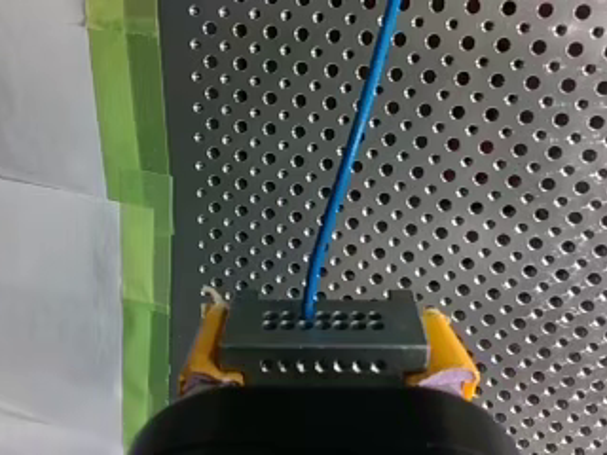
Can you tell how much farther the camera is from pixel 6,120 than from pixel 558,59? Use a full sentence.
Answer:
The depth gap between pixel 558,59 and the farther pixel 6,120 is 0.096 meters.
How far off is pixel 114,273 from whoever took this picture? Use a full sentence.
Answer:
Relative to the camera, pixel 114,273 sits at a depth of 0.454 meters.
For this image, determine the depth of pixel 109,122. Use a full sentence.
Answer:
The depth of pixel 109,122 is 0.407 meters.
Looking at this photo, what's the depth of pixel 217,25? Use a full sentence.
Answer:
Pixel 217,25 sits 0.368 meters from the camera.
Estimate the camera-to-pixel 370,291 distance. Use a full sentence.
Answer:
The estimated depth of pixel 370,291 from the camera is 0.410 meters.
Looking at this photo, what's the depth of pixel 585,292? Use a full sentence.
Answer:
Relative to the camera, pixel 585,292 sits at a depth of 0.376 meters.
